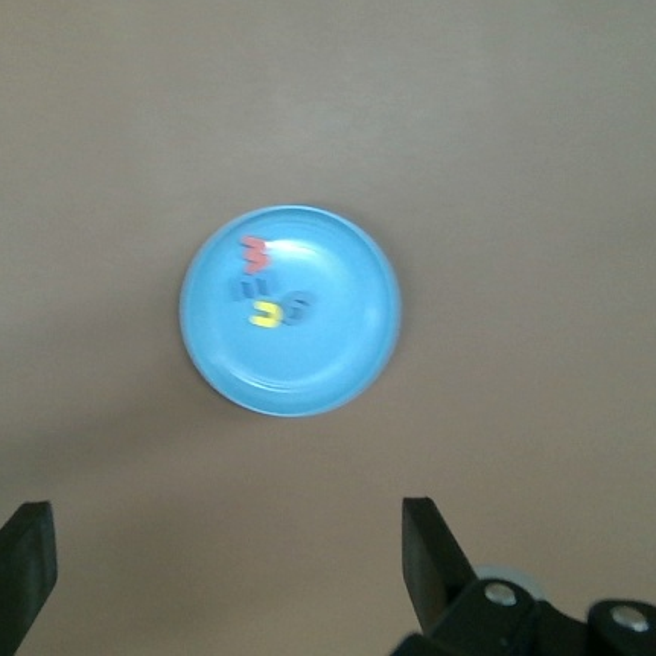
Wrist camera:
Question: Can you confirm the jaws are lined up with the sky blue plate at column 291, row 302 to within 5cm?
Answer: yes

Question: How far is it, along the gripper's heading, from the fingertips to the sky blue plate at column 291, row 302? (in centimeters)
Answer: 39.9cm

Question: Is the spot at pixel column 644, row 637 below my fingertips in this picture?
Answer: yes

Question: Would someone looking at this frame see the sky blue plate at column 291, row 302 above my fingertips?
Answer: yes

